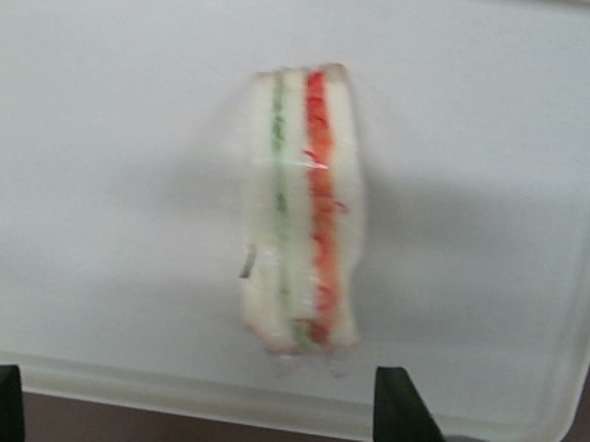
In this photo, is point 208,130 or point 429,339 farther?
point 429,339

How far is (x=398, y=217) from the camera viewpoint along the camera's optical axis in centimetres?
33.6

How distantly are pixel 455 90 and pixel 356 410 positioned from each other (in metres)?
0.196

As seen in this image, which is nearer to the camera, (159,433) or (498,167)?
(498,167)

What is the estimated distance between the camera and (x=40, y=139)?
31.9 centimetres

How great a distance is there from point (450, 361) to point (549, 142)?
0.136 m

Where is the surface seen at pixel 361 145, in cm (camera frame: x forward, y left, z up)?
(32.5, -3.5, 4.1)

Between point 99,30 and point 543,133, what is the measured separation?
0.241 m

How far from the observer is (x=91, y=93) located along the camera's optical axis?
1.026ft

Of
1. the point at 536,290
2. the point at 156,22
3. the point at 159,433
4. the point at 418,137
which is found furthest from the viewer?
the point at 159,433

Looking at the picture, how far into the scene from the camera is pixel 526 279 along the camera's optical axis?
348 mm

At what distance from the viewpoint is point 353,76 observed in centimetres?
31.4

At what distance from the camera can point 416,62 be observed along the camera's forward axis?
312mm

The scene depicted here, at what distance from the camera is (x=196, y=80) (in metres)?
0.312

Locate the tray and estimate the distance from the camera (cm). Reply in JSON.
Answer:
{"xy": [60, 114], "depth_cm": 31.6}

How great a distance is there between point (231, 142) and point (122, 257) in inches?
3.66

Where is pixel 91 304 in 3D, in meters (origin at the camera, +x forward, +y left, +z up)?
(0.347, 0.120, -0.049)

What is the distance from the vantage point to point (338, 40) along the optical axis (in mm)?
308
